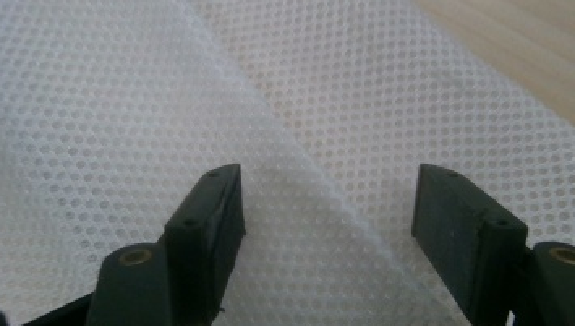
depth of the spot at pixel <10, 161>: 131 millimeters
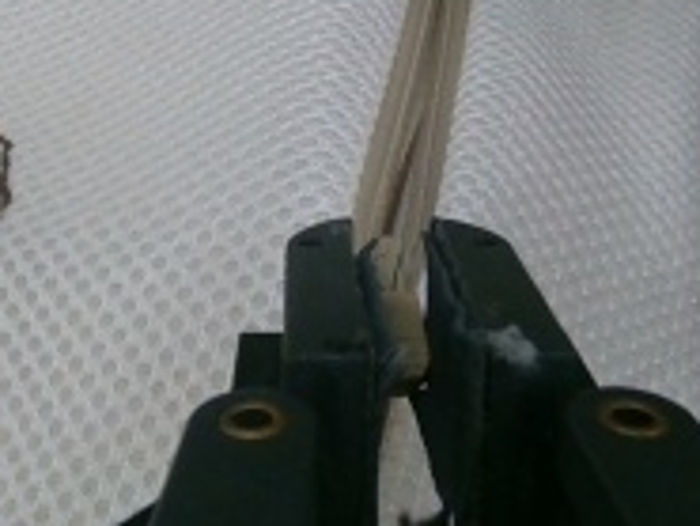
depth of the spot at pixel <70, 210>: 168 millimeters
